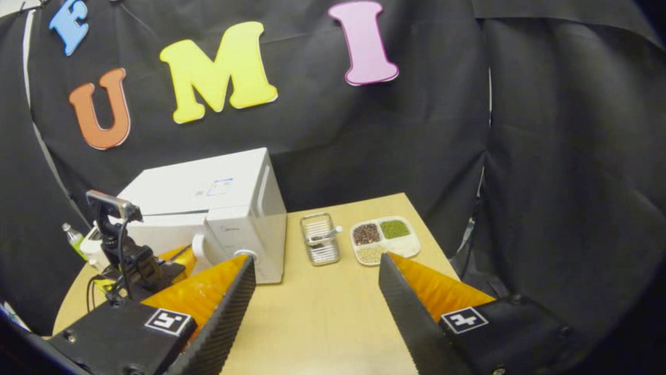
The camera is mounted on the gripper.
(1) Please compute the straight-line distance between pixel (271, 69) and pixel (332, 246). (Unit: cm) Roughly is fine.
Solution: roughly 60 cm
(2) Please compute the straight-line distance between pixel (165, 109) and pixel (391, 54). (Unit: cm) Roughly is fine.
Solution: roughly 77 cm
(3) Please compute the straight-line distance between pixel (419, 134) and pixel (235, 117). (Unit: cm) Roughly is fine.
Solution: roughly 62 cm
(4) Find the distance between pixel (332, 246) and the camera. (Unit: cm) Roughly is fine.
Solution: roughly 60 cm
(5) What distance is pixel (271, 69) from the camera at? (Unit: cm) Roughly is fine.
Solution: roughly 67 cm
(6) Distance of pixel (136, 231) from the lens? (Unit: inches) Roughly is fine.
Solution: roughly 15 in
